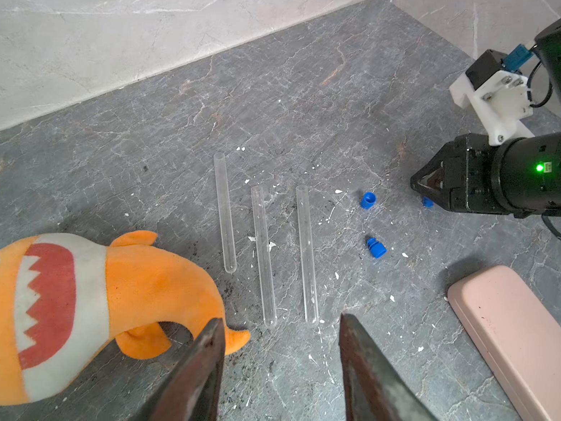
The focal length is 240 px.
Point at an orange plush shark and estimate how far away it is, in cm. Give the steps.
Location: (58, 294)
Endpoints: (40, 235), (88, 363)
Apparent size = √((88 - 40)² + (363 - 235)²) = 137 px
Physical size ≈ 10.8 cm
Distance = focal length × physical size / apparent size = 240 × 10.8 / 137 = 18.9 cm
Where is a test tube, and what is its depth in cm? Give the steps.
Location: (221, 167)
Endpoints: (219, 152), (231, 273)
Apparent size = √((231 - 219)² + (273 - 152)²) = 122 px
Physical size ≈ 16.1 cm
Distance = focal length × physical size / apparent size = 240 × 16.1 / 122 = 31.7 cm
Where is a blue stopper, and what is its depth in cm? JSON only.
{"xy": [378, 249], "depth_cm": 27.1}
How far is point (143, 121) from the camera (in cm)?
37.0
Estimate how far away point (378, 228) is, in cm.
29.7
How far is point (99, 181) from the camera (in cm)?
32.3
